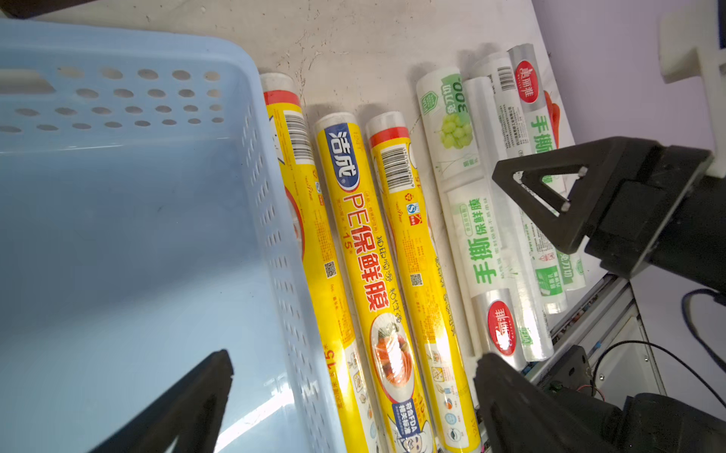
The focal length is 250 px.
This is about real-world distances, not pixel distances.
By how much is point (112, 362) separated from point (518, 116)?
0.441 meters

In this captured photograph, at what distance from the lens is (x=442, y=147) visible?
28.0cm

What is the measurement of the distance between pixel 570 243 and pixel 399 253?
125mm

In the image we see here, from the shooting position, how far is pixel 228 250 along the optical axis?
200 mm

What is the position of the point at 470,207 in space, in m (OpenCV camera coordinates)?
(0.120, -0.016, 0.272)

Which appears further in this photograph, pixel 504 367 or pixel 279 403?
pixel 279 403

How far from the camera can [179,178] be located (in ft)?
0.629

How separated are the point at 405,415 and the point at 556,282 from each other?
23.4 cm

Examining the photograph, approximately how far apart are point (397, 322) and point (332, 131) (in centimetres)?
16.0

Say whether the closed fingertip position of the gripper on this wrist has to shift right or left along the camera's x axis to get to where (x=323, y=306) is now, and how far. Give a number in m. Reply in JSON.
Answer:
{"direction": "left", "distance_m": 0.026}

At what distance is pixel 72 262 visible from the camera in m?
0.161

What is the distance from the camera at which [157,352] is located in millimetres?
174

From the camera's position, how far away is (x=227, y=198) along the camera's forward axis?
20.4cm

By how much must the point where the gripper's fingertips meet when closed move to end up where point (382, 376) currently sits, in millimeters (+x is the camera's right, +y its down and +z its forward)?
(20, 68, 114)

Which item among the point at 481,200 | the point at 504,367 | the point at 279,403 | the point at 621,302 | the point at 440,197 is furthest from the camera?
the point at 621,302

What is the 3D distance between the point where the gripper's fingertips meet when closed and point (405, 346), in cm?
13.5

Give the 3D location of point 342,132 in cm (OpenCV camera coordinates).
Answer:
(-1.3, -7.2, 21.6)

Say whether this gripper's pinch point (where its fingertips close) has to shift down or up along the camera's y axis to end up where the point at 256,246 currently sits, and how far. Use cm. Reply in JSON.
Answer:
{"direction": "up", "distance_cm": 3.3}

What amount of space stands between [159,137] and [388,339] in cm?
22.8

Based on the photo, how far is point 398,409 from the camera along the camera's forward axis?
0.207 metres

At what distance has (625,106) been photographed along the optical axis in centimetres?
43.0

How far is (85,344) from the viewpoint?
16.0 centimetres

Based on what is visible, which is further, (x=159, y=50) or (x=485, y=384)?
(x=159, y=50)

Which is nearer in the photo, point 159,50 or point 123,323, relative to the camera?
point 159,50

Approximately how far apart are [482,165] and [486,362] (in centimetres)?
23.1

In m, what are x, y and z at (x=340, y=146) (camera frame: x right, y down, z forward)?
(-0.015, -0.061, 0.216)

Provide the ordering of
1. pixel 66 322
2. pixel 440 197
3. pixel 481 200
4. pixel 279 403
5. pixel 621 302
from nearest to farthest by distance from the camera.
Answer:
1. pixel 66 322
2. pixel 279 403
3. pixel 481 200
4. pixel 440 197
5. pixel 621 302
